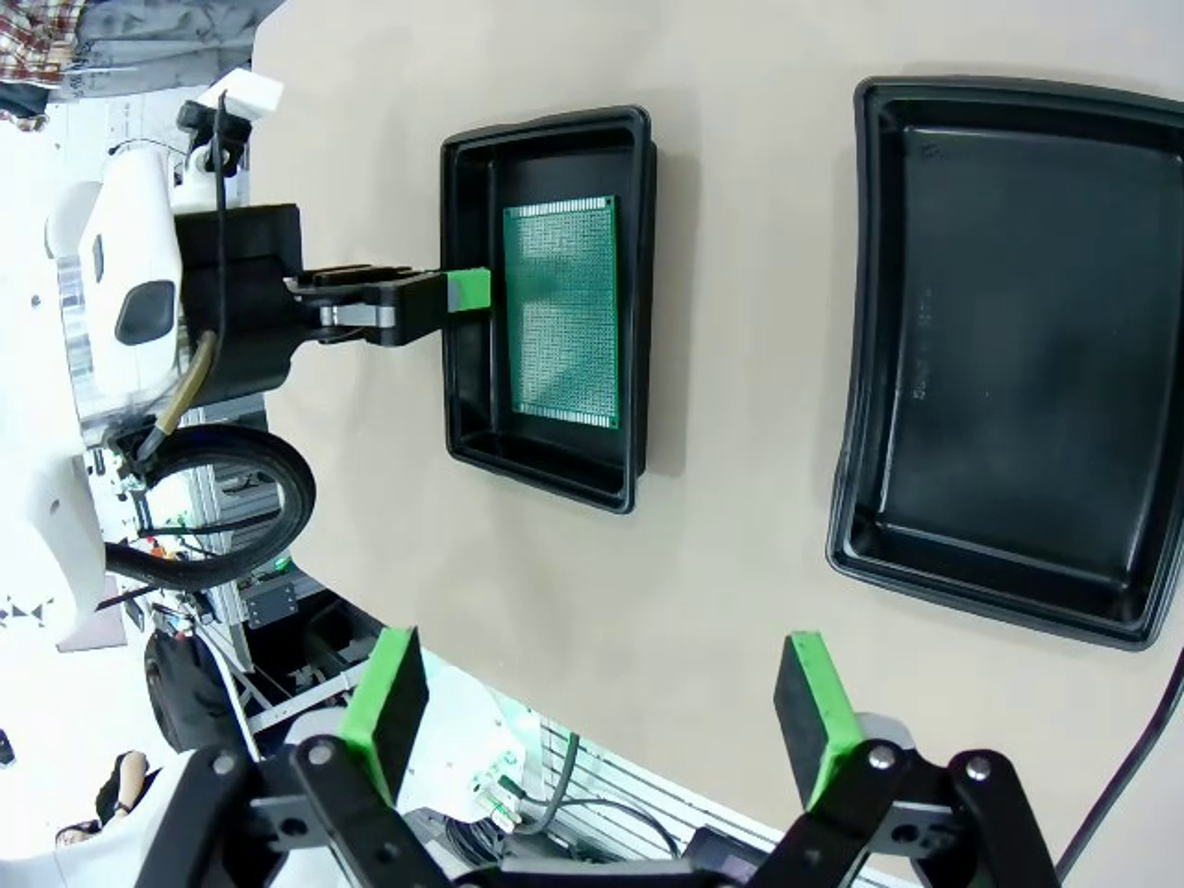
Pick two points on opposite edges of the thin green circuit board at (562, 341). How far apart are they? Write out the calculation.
Real size ≈ 12.0 cm
Edges: (559, 201), (564, 420)
Size in the image = sqrt((564 - 559)^2 + (420 - 201)^2) = 219 px
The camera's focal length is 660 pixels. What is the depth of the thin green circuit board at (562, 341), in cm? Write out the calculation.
Depth = focal length * real size / size in the image = 660 * 12.0 / 219 = 36.2 cm
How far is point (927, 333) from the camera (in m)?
0.232
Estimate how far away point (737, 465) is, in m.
0.307
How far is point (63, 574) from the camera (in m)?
0.211
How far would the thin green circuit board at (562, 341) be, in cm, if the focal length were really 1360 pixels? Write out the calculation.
Depth = focal length * real size / size in the image = 1360 * 12.0 / 219 = 74.5 cm
